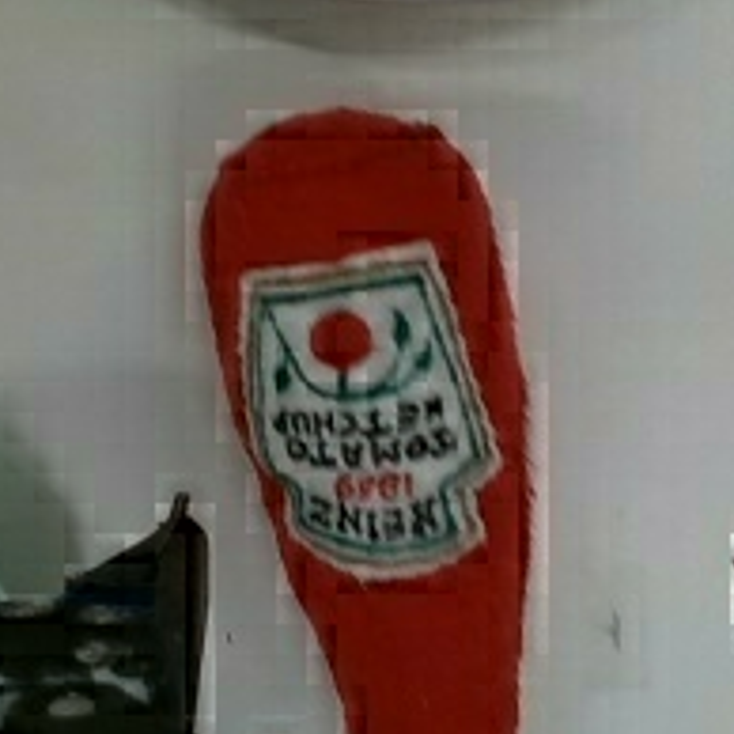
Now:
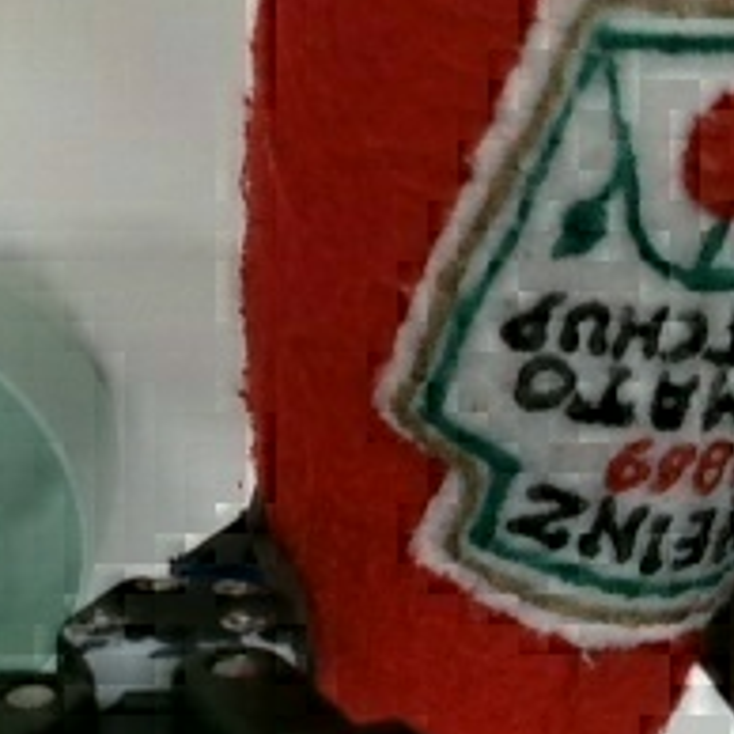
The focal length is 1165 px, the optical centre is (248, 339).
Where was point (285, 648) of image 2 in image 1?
on the gripper
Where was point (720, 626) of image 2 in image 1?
on the gripper
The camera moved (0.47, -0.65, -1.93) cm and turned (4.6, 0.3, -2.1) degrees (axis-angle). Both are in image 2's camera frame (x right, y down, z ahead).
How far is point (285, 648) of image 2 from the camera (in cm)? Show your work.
Same point in image 1: it moves with the camera, so can't triangulate
Estimated depth: about 11.7 cm
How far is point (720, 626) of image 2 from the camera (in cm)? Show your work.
Same point in image 1: it moves with the camera, so can't triangulate
Estimated depth: about 15.4 cm
